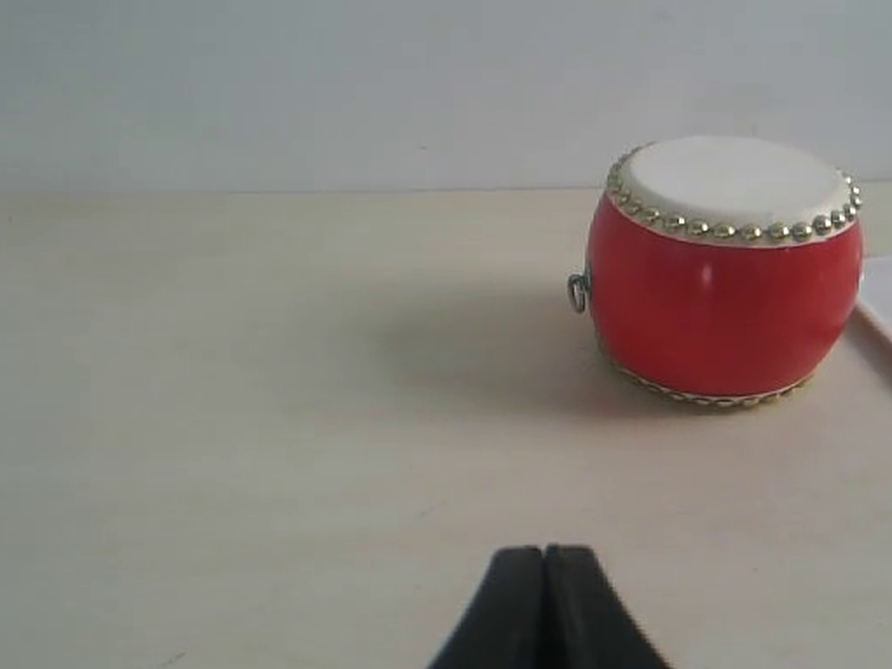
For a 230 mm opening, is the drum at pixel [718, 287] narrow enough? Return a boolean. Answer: true
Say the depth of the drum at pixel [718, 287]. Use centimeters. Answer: 38.8
